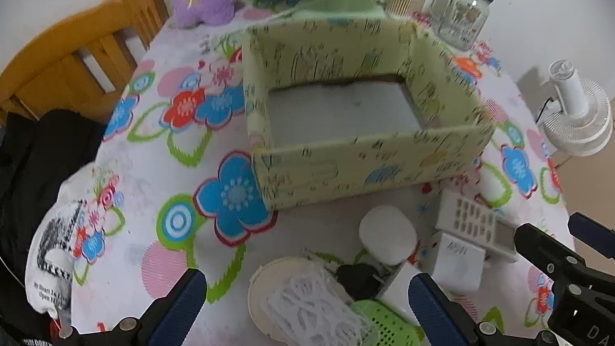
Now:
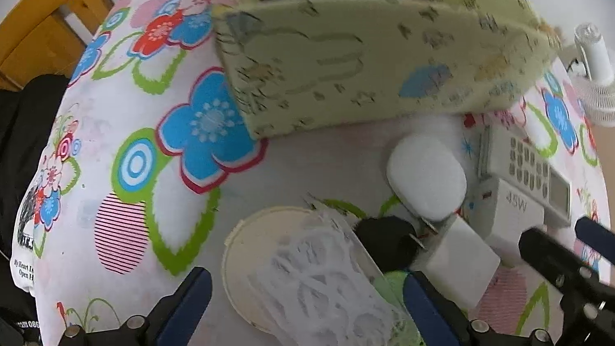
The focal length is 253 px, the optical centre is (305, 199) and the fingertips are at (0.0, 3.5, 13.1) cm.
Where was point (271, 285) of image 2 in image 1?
[280, 309]
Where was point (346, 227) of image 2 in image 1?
[328, 271]
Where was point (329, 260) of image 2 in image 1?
[315, 292]
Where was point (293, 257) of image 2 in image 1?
[293, 291]
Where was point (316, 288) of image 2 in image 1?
[309, 309]
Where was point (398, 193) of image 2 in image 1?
[366, 248]
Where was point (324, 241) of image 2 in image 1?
[312, 281]
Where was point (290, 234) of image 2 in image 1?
[291, 276]
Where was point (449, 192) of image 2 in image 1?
[402, 246]
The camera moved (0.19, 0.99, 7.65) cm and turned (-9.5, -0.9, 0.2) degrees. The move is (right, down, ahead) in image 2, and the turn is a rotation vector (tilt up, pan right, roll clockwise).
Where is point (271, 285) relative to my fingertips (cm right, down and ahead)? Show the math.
Match in image 1: (280, 309)
Lens distortion: too large to triangulate
Depth: about 13.1 cm
Right of the camera: about -1.9 cm
Down from the camera: about 4.6 cm
From the fingertips = (right, down, depth) - fingertips = (-1.9, 4.6, 13.1) - (0.0, 3.5, 13.1) = (-1.9, 1.1, 0.0) cm
Between the fingers? maybe
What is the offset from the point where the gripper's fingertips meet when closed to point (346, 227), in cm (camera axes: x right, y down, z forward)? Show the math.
Match in image 1: (328, 271)
Lens distortion: too large to triangulate
Depth: about 14.8 cm
Right of the camera = (x - centre x) * depth / focal length = (346 - 305) * 14.8 / 253 = 2.4 cm
Down from the camera = (y - centre y) * depth / focal length = (227 - 199) * 14.8 / 253 = 1.6 cm
From the fingertips = (right, down, depth) - fingertips = (2.4, 1.6, 14.8) - (0.0, 3.5, 13.1) = (2.4, -1.9, 1.7) cm
Between the fingers? no
